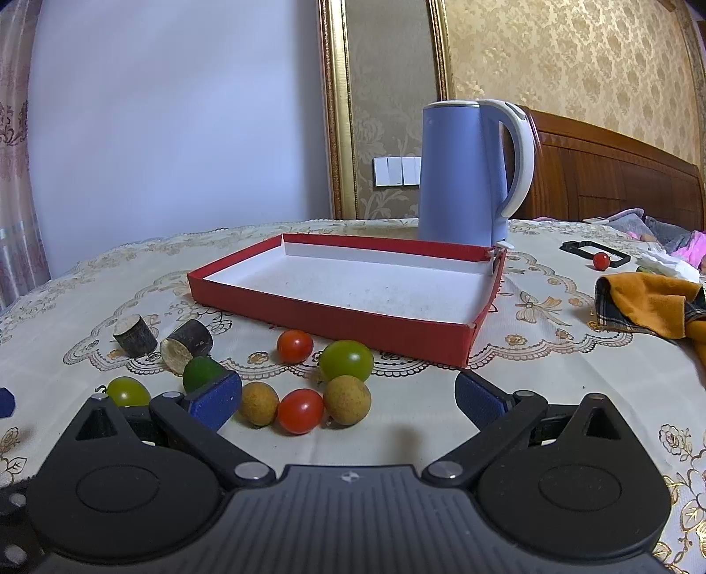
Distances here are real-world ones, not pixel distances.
**Question:** Calculate the distance from the spot at pixel (384,328) to the spot at pixel (306,319).
**Answer:** 69 millimetres.

**Question:** From the camera's point of view, is the spot at pixel (597,164) more than 420 millimetres away? Answer yes or no.
**Answer:** Yes.

**Question:** Quick check: how far is the spot at pixel (597,164) from the spot at pixel (178,303)?
**Answer:** 1488 millimetres.

**Question:** If I'm looking through this camera, how far away is the spot at pixel (215,284)?
**Answer:** 326 millimetres.

**Question:** What's the distance from my viewpoint to the spot at pixel (520,70)?
**Answer:** 912 millimetres.

**Question:** quick check: the spot at pixel (417,40) or the spot at pixel (384,328) closer to cam?
**Answer:** The spot at pixel (384,328).

